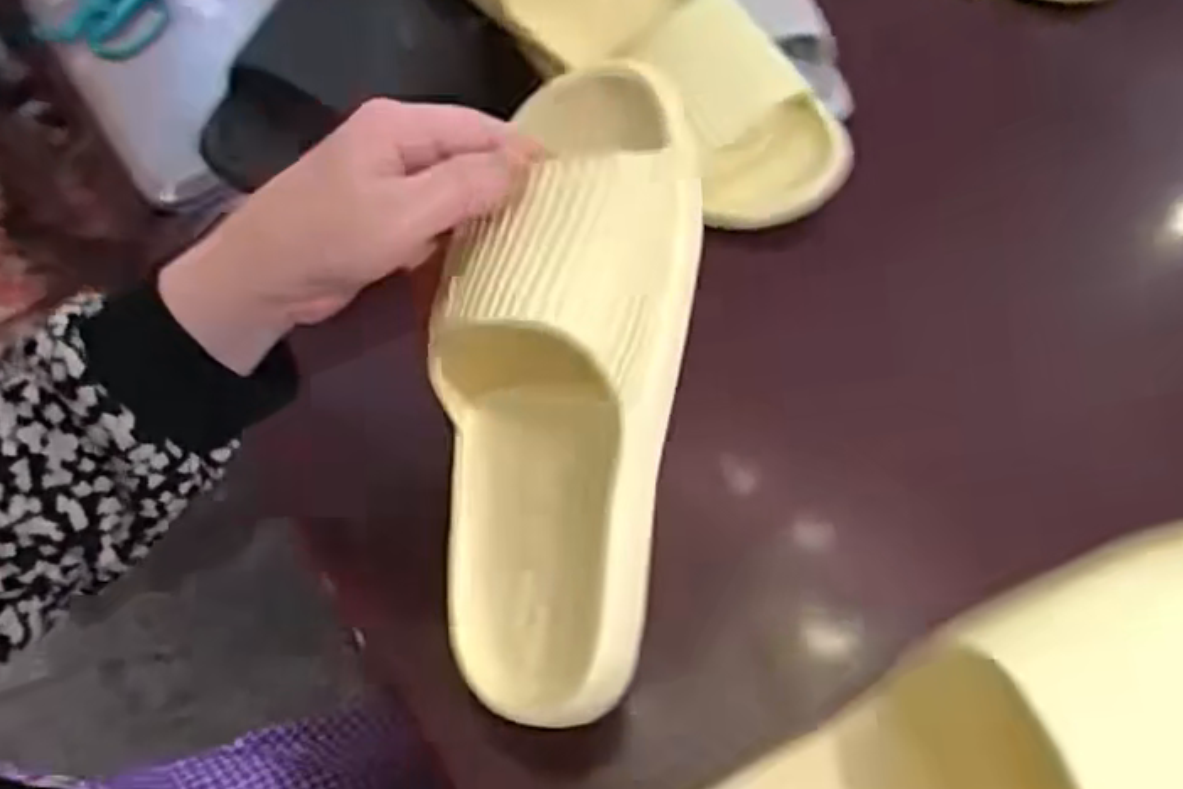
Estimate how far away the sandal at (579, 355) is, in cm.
38.3
